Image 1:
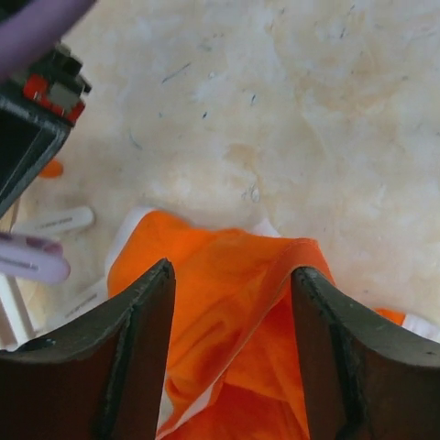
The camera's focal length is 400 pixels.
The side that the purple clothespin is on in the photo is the left.
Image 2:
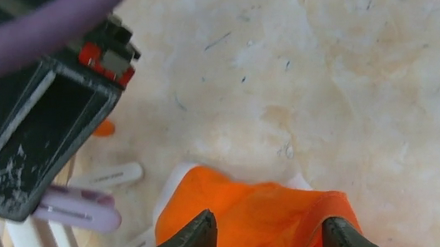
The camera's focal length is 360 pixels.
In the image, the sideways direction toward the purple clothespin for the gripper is left.
